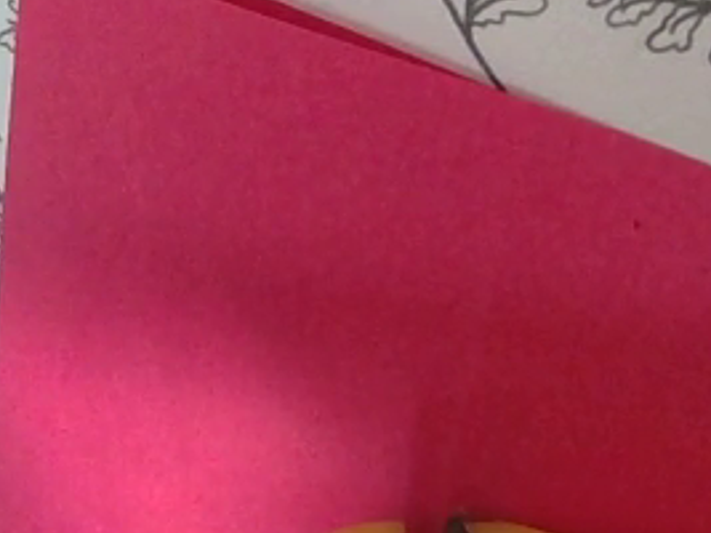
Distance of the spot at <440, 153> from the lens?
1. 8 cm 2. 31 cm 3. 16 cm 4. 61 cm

1.

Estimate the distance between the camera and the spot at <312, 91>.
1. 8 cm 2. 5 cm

1.

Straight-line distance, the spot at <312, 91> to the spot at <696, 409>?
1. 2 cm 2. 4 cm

2.

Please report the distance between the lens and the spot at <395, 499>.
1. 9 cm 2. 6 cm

1.

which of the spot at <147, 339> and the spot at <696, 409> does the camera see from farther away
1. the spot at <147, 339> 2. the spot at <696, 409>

1.

